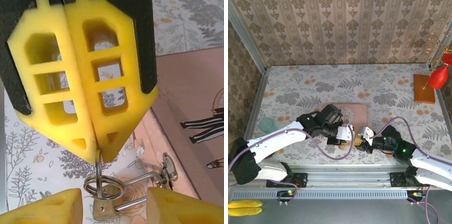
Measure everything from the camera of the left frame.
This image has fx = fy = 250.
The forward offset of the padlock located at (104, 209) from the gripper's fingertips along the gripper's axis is 0.087 m.
